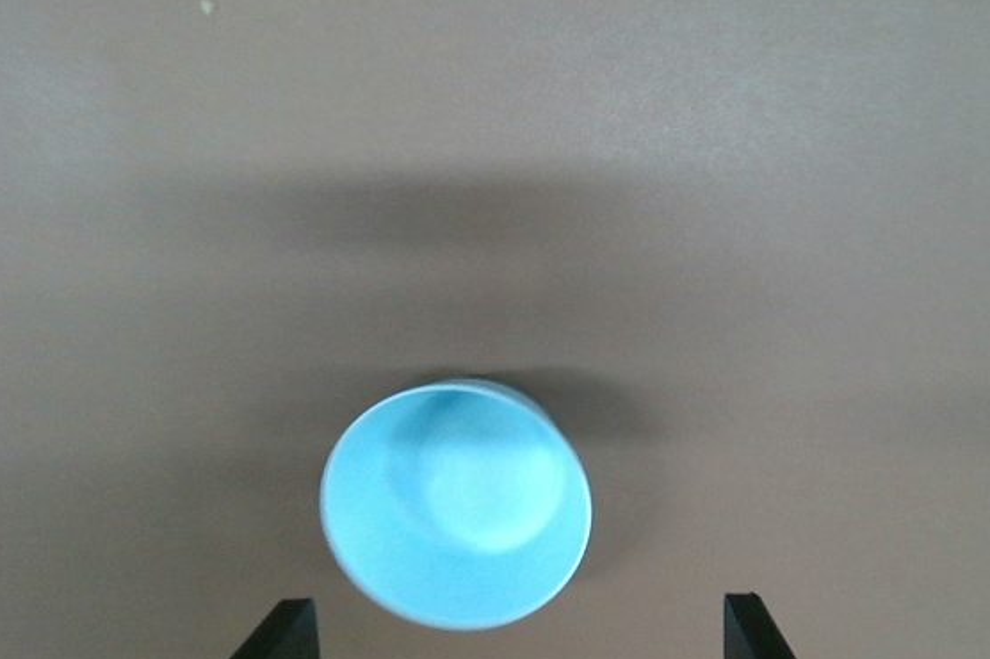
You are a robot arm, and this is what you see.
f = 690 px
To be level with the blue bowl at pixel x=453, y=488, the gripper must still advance 19 cm.
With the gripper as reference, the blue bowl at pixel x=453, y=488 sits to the left.
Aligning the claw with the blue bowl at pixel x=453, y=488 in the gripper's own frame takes 5 cm left and 3 cm down.
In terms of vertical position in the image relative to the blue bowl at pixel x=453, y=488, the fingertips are further down.
